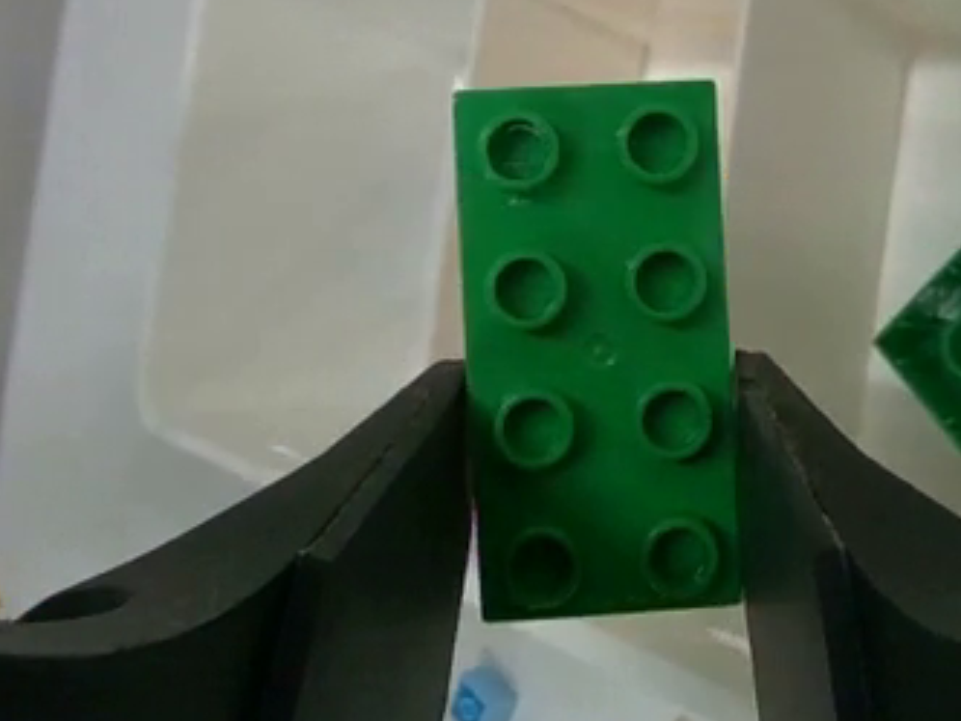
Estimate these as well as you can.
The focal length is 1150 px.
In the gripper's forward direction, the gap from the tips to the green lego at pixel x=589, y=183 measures 1.1 centimeters.
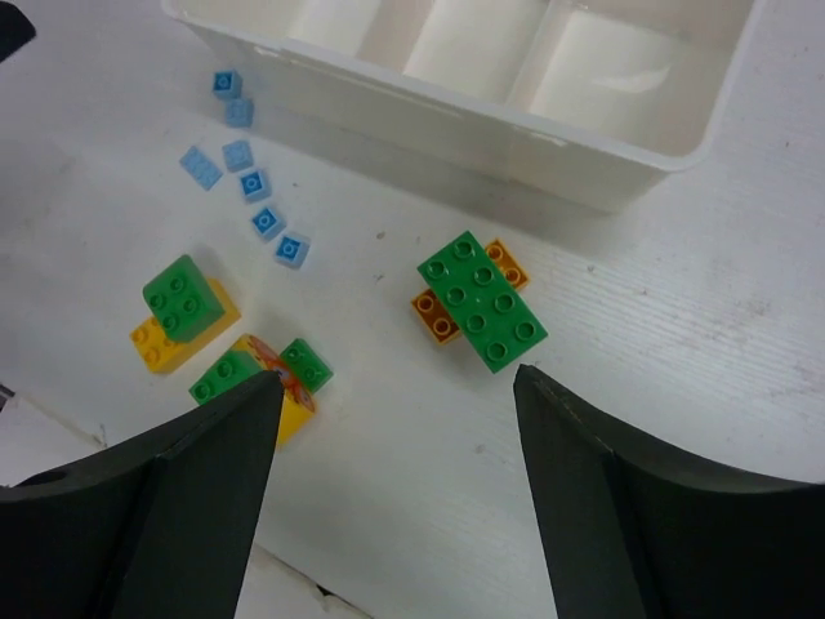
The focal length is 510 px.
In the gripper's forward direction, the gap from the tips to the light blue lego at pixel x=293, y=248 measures 15.8 centimeters.
